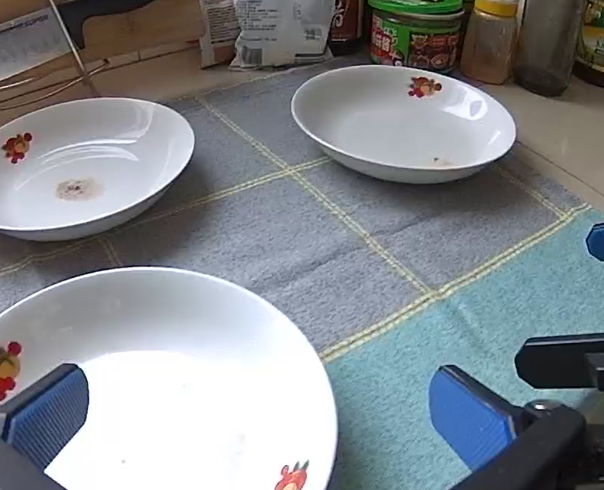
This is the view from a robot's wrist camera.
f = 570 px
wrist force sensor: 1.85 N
Which one is deeper in the image, pixel [101, 453] or pixel [394, 169]?
Pixel [394, 169].
Could you estimate how far the checked cloth @ [342, 260] is from the camera?
Approximately 34.6 centimeters.
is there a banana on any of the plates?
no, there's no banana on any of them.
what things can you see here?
three white plates, a grey and teal cloth, a knife, some jars and bottles, a plastic bag, and gripper fingers.
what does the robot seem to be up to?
probably picking up or clearing plates
Please report the distance between the lens and pixel [44, 278].
Approximately 32.2 centimeters.
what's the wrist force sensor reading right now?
1.85 N
